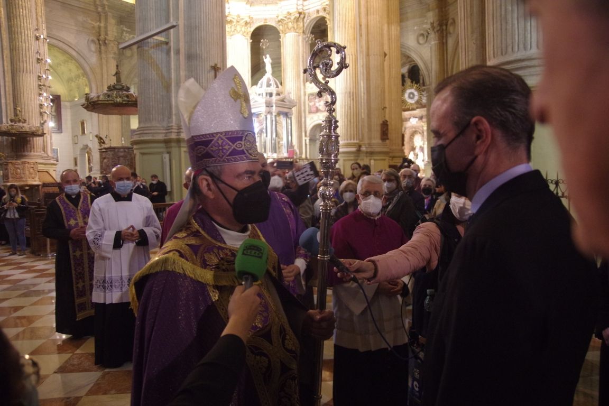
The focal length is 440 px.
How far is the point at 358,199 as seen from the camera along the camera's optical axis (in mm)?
3943

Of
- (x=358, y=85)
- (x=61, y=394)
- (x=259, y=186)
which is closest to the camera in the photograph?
(x=259, y=186)

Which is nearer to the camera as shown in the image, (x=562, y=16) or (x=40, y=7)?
(x=562, y=16)

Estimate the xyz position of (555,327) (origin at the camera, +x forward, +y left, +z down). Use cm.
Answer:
(109, -62, 31)

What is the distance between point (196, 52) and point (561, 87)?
9.90m

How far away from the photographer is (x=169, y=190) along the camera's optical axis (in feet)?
32.4

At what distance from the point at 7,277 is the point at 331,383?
748 cm

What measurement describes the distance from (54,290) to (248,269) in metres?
7.48

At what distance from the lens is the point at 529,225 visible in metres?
1.16

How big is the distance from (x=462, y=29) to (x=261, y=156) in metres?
5.19

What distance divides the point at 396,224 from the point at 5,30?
17756 mm

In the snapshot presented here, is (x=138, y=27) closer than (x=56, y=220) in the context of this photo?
No

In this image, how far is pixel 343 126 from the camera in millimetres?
16203

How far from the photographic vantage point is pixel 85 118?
2952 centimetres

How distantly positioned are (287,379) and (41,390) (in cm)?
327

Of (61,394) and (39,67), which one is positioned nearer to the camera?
(61,394)

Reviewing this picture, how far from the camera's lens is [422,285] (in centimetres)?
295

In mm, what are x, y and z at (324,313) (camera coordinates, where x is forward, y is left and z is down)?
(2119, -97, 528)

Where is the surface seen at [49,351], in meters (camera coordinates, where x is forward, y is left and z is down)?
(4.94, 2.83, 1.65)

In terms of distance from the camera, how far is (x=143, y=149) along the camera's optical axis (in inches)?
378

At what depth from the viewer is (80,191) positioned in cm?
590

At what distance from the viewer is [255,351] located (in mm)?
1862

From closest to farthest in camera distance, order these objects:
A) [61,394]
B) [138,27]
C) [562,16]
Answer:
[562,16], [61,394], [138,27]
